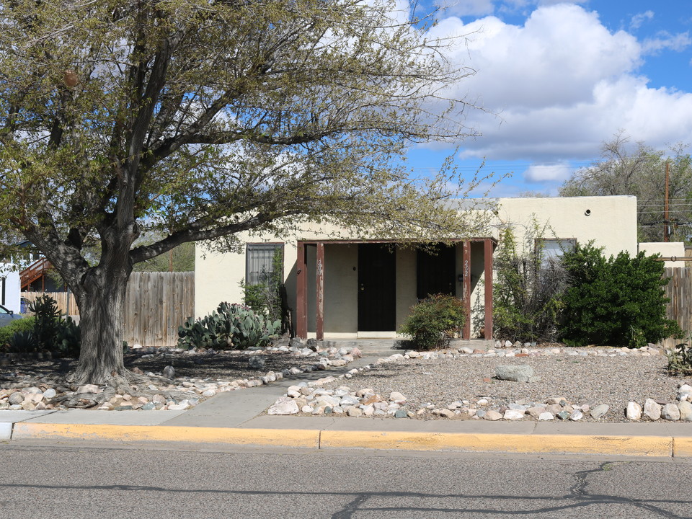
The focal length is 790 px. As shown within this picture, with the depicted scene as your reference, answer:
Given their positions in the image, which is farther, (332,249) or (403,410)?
(332,249)

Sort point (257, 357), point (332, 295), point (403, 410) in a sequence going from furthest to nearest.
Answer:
point (332, 295) → point (257, 357) → point (403, 410)

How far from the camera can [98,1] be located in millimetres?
9170

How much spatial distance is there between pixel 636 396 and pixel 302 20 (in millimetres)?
6353

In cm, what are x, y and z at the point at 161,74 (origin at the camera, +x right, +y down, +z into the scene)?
(-237, -237, 1009)

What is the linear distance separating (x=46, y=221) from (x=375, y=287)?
10.4 metres

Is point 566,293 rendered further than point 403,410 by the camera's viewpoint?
Yes

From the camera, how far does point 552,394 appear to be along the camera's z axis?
33.3ft

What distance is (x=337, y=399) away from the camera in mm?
10205

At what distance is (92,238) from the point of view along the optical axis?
1354 centimetres

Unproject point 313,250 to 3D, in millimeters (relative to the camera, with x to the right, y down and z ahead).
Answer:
(-808, -227, 19837)

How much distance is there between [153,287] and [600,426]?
1446 centimetres

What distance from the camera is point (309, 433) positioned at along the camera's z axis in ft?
27.4

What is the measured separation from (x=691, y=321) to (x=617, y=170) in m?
23.4

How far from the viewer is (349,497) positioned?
609cm

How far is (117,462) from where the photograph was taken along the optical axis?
24.6ft

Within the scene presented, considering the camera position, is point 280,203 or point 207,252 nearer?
point 280,203

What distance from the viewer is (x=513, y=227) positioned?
60.2 feet

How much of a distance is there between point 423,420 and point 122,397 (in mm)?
4141

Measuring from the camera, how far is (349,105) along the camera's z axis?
36.1ft

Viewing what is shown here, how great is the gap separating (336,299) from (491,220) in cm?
436

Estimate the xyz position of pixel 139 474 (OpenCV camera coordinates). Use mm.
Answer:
(-1817, 1893, 6941)

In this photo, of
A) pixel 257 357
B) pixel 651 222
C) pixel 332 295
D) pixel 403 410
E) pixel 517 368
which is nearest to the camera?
pixel 403 410
